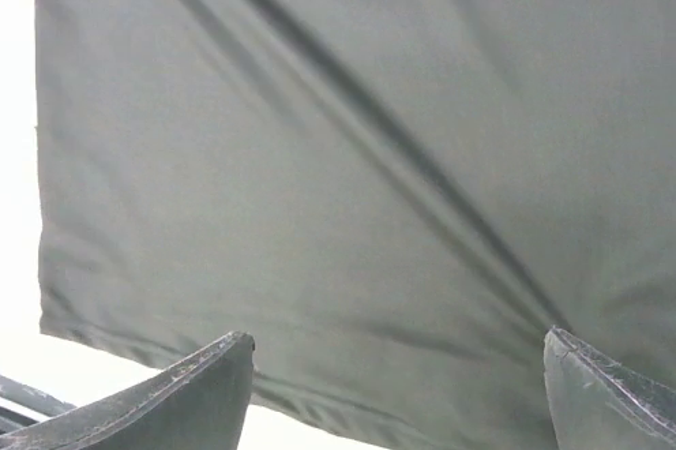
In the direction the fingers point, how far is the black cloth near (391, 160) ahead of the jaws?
122 mm from the fingertips.

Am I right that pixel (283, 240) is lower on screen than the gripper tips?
No.

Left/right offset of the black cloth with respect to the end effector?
About 5 mm to the left.

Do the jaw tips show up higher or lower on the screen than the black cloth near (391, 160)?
The jaw tips are lower in the frame.

